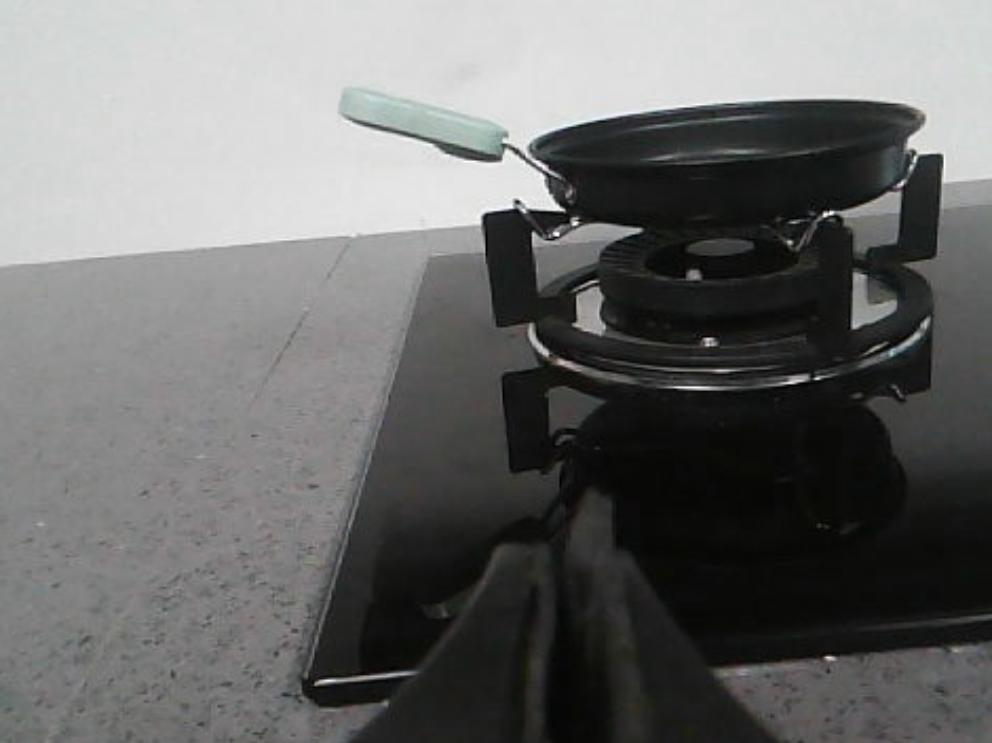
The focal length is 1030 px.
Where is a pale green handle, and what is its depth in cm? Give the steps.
Location: (461, 136)
Endpoints: (340, 100), (504, 147)
Size in the image = sqrt((504 - 340)^2 + (147 - 100)^2) = 171 px
True size ≈ 6.4 cm
Depth = focal length * true size / size in the image = 1030 * 6.4 / 171 = 38.5 cm
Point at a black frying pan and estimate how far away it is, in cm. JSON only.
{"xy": [748, 163], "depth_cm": 36.6}
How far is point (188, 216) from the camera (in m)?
0.716
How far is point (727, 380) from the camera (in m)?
0.394
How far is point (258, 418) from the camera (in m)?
0.426
